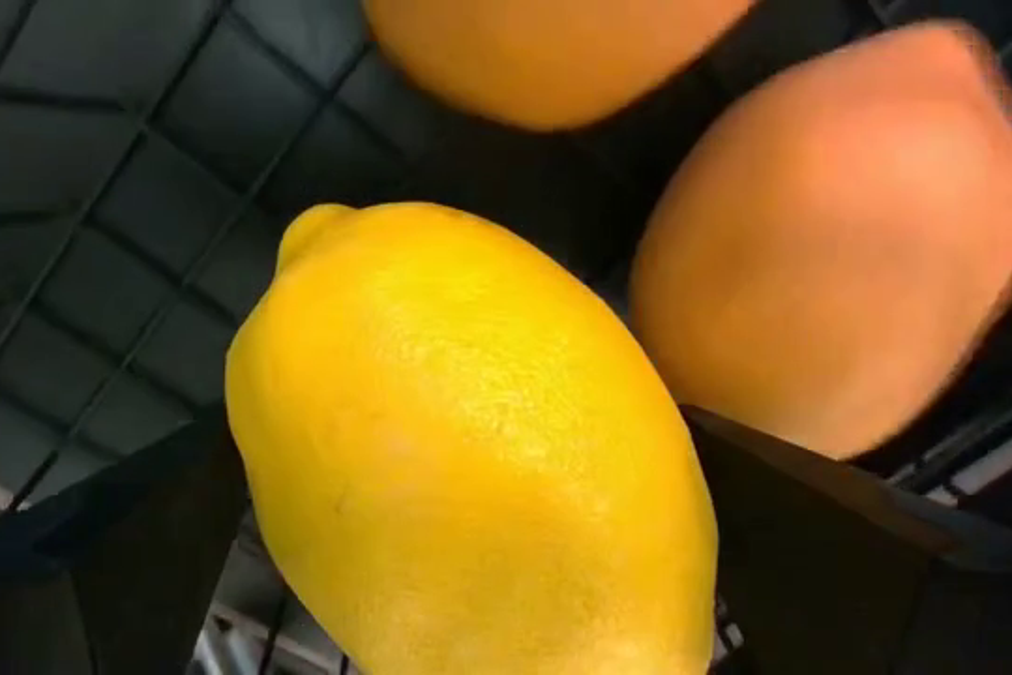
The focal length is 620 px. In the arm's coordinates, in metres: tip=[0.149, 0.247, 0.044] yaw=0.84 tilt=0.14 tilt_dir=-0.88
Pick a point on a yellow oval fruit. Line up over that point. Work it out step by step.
Yellow oval fruit: at (456, 432)
Going straight down, the gripper lands at: (482, 442)
Gap right in the picture ~ -0.006 m
Gap up in the picture ~ 0.023 m
Picture right, in the arm's axes = (cos(yaw), sin(yaw)) = (cos(0.84), sin(0.84)) = (0.667, 0.745)
Picture up, in the arm's axes = (-sin(yaw), cos(yaw)) = (-0.745, 0.667)
Move = gap right * picture right + gap up * picture up = -0.006 * (0.667, 0.745) + 0.023 * (-0.745, 0.667) = (-0.021, 0.011) m
Target = tip + move = (0.149, 0.247) + (-0.021, 0.011) = (0.128, 0.258) m
Length of the move = sqrt((-0.021)**2 + 0.011**2) = 0.024 m
Already lined up (within 0.02 m)? 0.024 >= 0.02, so no
